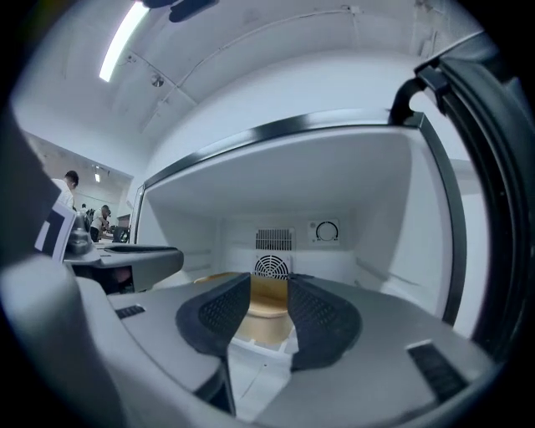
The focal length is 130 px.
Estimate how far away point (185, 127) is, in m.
1.409
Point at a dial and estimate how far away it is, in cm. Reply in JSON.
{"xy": [327, 232], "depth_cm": 25.2}
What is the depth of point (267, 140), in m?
0.093
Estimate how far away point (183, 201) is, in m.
0.210
